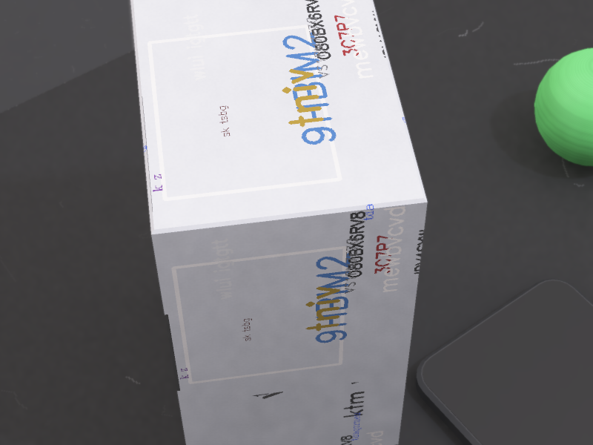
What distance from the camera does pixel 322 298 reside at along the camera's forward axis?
325 millimetres

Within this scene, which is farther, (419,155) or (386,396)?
(419,155)

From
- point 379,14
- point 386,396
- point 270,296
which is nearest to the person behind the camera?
point 270,296

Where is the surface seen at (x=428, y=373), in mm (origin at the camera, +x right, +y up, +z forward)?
(46, -53, 428)

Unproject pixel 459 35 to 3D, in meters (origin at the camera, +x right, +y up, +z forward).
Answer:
(0.073, 0.083, 0.545)

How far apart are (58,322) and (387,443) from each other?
0.14 meters

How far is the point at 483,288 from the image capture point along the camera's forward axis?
0.46 m

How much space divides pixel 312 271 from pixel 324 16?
0.07m

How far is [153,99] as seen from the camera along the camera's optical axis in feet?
1.05

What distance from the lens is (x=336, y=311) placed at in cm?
33.1

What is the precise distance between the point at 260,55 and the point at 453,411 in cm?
15.5

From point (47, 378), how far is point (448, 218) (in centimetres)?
16.5

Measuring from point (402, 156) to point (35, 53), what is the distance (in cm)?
121.6

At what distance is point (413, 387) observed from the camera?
1.424 ft

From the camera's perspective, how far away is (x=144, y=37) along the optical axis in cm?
33.4

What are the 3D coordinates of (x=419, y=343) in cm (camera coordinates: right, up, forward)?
(4.5, -4.4, 44.5)

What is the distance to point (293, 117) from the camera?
1.034 ft

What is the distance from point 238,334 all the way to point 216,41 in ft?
0.26

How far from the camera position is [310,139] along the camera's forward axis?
1.019 feet

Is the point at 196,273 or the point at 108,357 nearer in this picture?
the point at 196,273

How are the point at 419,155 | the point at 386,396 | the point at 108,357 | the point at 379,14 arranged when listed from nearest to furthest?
the point at 386,396 → the point at 108,357 → the point at 419,155 → the point at 379,14

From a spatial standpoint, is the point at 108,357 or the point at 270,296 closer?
the point at 270,296

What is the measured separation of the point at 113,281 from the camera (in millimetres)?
463
